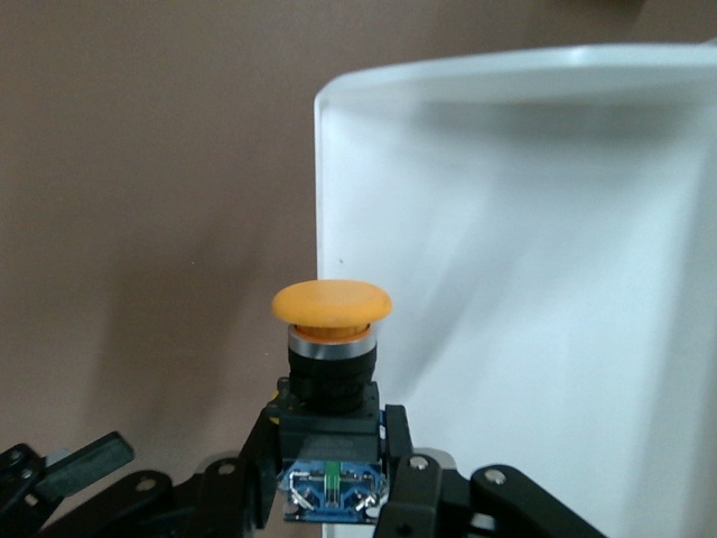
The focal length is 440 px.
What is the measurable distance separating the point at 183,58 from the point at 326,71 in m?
0.118

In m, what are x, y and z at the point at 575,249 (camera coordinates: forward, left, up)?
(0.192, -0.095, 0.010)

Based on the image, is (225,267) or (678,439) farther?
(225,267)

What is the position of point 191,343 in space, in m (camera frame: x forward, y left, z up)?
(0.414, 0.163, -0.070)

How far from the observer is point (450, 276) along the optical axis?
0.670 feet

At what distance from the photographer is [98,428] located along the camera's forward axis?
17.02 inches

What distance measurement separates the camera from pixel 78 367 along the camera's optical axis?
1.363 ft

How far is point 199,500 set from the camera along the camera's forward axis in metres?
0.099

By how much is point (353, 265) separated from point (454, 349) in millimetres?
69

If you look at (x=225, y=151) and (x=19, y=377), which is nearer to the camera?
(x=225, y=151)

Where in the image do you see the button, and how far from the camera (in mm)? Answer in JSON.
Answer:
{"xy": [332, 302], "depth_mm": 138}

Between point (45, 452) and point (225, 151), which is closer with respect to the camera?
point (225, 151)

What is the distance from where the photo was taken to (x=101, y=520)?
9.5cm

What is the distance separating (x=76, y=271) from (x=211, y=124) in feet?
0.602

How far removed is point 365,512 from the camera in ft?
0.453

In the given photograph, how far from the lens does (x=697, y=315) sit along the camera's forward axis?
0.614ft

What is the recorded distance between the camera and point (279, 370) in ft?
1.391

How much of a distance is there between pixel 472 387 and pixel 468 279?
0.057 meters
